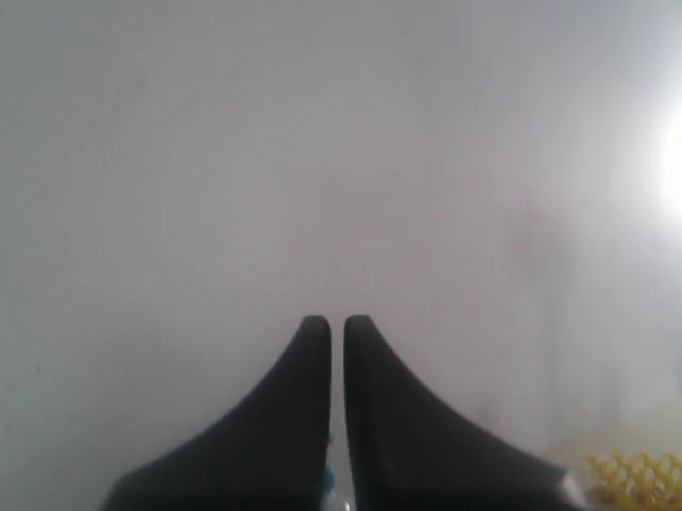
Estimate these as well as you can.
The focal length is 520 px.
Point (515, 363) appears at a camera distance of 104.0 centimetres.
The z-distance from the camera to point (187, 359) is 68.9 centimetres.
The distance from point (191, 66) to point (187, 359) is 37.0 centimetres.
